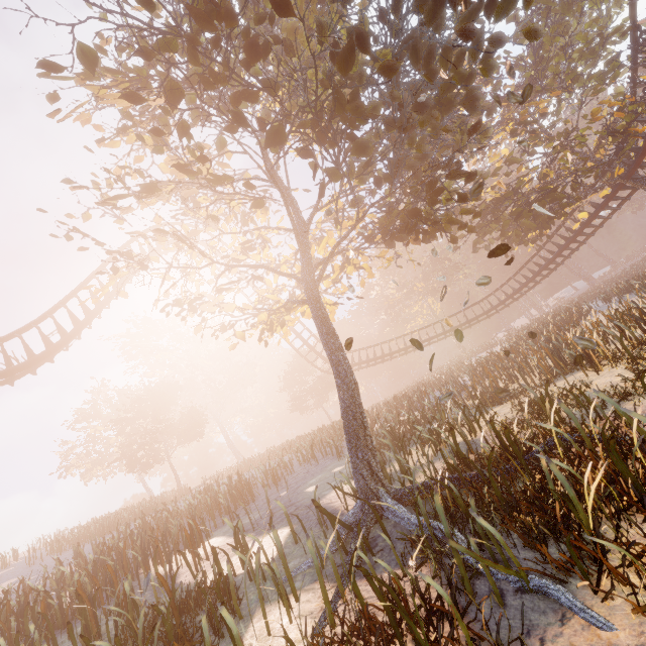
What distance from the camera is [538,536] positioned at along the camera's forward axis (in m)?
3.53

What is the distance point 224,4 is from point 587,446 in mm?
8580

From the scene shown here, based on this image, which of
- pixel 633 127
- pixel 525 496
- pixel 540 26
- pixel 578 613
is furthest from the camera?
pixel 633 127

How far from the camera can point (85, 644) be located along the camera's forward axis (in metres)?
4.78

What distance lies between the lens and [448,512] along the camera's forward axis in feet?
16.3

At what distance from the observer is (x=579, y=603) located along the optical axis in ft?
8.66

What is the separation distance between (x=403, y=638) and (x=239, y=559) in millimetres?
4853

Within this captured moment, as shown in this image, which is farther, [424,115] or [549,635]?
[424,115]

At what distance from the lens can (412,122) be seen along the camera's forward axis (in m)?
6.72

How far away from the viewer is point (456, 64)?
20.0ft

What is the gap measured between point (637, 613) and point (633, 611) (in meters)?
0.05

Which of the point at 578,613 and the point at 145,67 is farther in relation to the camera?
the point at 145,67

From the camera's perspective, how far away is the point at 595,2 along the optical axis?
17.9 meters

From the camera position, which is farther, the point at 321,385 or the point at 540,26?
the point at 321,385

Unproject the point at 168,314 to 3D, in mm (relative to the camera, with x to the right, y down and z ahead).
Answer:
(-4209, -233, 8773)

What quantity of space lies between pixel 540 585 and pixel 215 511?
13796mm

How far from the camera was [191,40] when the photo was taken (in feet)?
16.5

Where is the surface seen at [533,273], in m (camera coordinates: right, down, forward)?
(18.83, -4.47, 28.91)

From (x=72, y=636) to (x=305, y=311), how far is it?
375 inches

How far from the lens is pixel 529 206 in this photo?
1786cm

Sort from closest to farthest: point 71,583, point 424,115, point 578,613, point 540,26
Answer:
point 578,613
point 540,26
point 424,115
point 71,583

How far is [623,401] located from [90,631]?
466 inches

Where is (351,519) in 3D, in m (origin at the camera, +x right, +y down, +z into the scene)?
(0.54, 3.68, 6.05)
